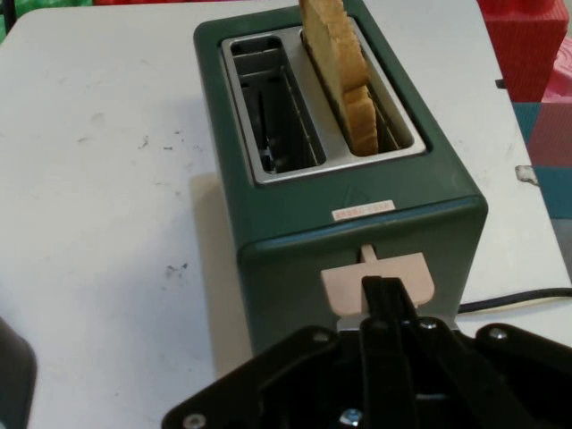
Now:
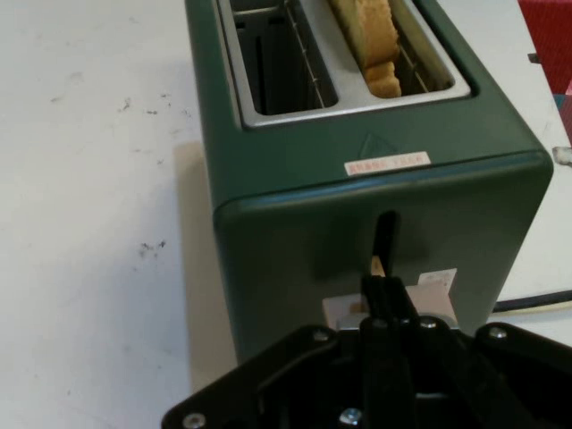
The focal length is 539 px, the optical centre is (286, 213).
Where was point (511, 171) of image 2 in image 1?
[455, 211]
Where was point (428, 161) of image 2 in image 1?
[393, 207]
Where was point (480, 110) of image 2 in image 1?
[433, 164]
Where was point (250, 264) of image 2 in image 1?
[265, 288]
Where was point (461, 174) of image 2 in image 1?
[418, 216]
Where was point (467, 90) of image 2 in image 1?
[423, 147]
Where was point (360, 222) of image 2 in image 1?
[346, 253]
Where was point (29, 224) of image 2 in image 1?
[70, 253]
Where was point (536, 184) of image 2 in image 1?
[476, 220]
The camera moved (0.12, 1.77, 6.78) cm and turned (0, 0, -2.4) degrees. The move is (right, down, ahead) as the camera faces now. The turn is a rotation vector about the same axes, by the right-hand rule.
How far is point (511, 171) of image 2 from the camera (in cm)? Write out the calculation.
Same point in image 1: (455, 211)
Lens distortion: small
Without the rotation = (455, 211) rotated by (0, 0, 2.4) degrees = (455, 218)
Parallax in x = 455 - 511 = -56 px
Pixels from centre = 455 - 286 = 169 px
Depth = (focal length * move right - pixels from centre * move ahead) / parallax = (539 * 0.12 - 169 * 6.78) / (-56) = (64.68 - 1145.82) / (-56) = -1081.14 / (-56) = 19.3 cm
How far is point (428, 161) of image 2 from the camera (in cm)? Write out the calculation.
Same point in image 1: (393, 207)
Lens distortion: small
Without the rotation = (393, 207) rotated by (0, 0, 2.4) degrees = (393, 211)
Parallax in y = 211 - 161 = 50 px
Pixels from centre = 211 - 213 = -2 px
Depth = (focal length * move down - pixels from centre * move ahead) / parallax = (539 * 1.77 - (-2) * 6.78) / 50 = (954.03 - (-13.56)) / 50 = 967.59 / 50 = 19.4 cm
